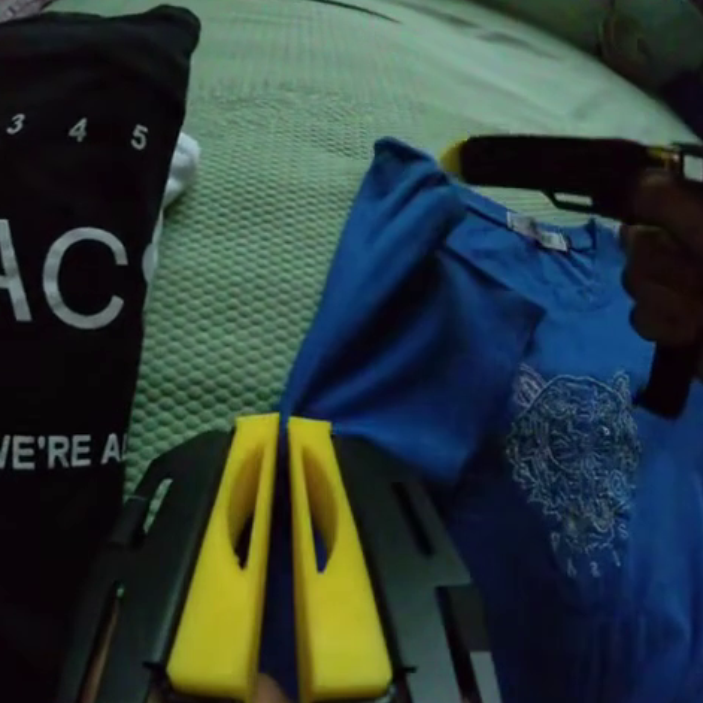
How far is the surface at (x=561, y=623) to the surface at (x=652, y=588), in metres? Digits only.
0.114
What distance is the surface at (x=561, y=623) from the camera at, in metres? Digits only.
0.244
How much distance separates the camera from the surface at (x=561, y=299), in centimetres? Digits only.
39.0
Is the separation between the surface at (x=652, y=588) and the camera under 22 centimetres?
no
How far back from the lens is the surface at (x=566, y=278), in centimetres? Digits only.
41.0
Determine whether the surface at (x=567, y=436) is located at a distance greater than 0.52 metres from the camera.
no
